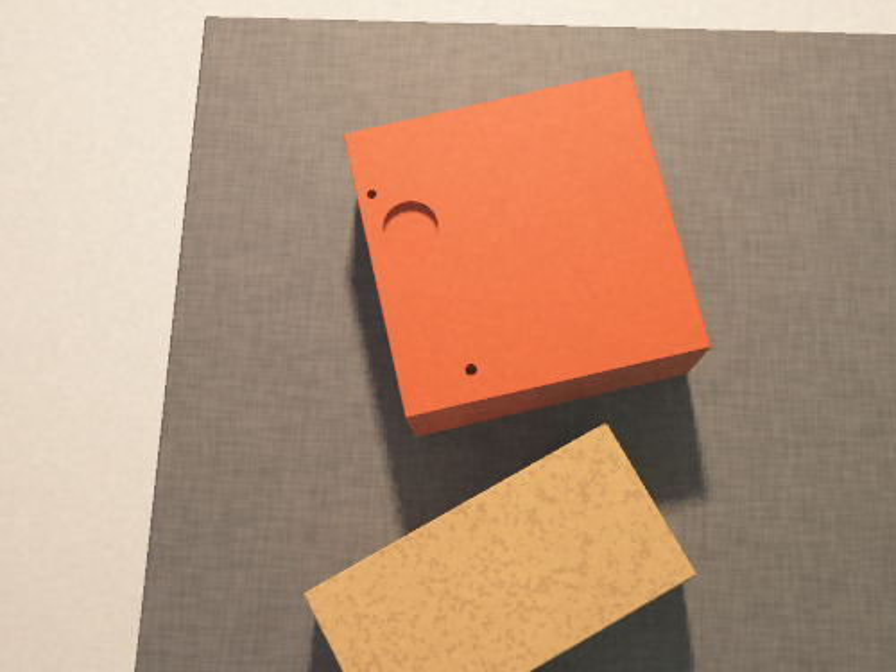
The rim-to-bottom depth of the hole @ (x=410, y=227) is 0.005 m.
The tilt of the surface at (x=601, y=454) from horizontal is 0 degrees.
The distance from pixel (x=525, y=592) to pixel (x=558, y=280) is 0.168 m.
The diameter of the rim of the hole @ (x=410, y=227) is 0.031 m.
